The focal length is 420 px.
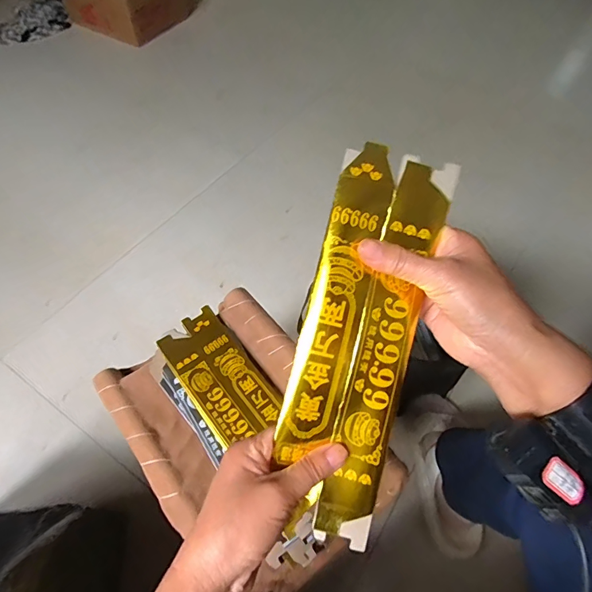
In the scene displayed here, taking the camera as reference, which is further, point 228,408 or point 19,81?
point 19,81

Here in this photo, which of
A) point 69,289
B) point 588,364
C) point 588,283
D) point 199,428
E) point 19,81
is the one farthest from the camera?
point 19,81

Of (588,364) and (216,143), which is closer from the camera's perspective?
(588,364)

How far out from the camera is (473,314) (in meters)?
0.272

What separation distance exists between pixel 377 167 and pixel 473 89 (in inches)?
60.14

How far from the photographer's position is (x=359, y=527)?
0.303 m

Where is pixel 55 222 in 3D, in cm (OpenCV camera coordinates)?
(-63.1, -19.2, 110.1)

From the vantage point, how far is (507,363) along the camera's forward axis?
0.912 feet

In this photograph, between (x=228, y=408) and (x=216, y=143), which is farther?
(x=216, y=143)

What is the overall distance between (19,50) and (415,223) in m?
1.710

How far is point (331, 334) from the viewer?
0.300 m

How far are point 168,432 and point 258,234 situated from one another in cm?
64.4

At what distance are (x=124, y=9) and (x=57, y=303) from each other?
1.148 m

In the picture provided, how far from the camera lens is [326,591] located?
2.326 ft

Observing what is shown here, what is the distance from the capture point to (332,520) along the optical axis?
0.998 ft

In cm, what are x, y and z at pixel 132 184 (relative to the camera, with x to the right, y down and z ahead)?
(-45.3, -31.0, 116.4)

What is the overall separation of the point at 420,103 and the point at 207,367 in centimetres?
145.1

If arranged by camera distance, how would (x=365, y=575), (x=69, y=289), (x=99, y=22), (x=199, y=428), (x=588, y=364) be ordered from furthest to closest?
(x=99, y=22), (x=69, y=289), (x=365, y=575), (x=199, y=428), (x=588, y=364)

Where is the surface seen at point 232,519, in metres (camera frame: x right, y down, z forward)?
(-0.039, 0.136, 0.256)

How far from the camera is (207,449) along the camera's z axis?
0.488 metres

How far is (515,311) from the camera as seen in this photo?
0.270 metres

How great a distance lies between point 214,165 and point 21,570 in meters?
0.997

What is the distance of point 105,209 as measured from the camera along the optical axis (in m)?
1.120
